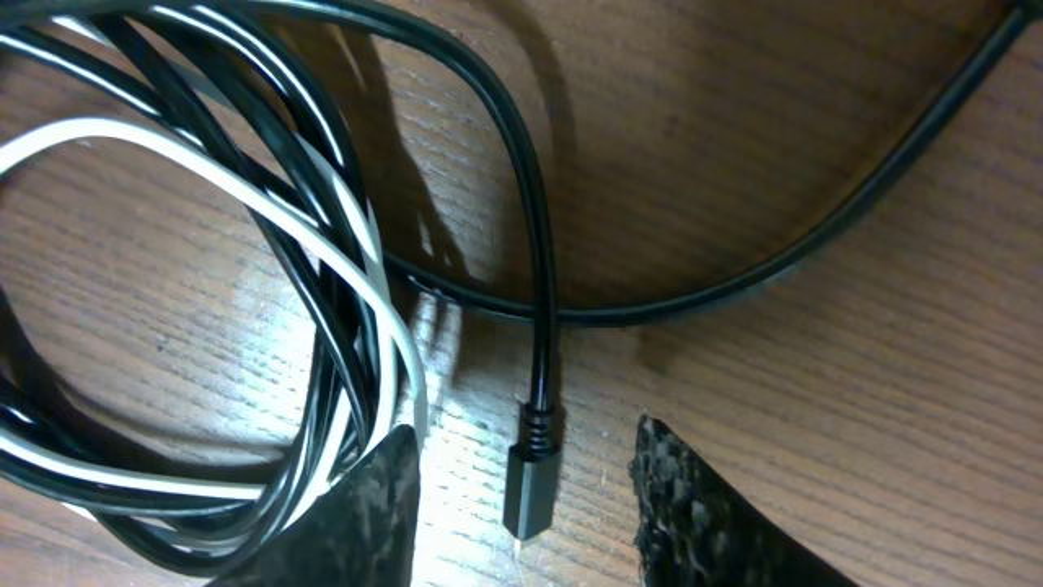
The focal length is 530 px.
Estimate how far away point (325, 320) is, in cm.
9.6
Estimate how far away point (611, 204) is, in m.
0.106
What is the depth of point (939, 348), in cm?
11.2
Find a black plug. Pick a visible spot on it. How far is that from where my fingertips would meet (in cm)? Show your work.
Where the fingertips would meet: at (515, 485), depth ≈ 9.5 cm
Black plug: at (533, 457), depth ≈ 10.7 cm
Forward = object depth − fingertip depth = 10.7 − 9.5 = 1.2 cm
Right of the fingertips ≈ 0.4 cm
Down from the fingertips ≈ -0.1 cm
Distance = √(forward² + right² + down²) = √(1.2² + 0.4² + (-0.1)²) = 1.3 cm
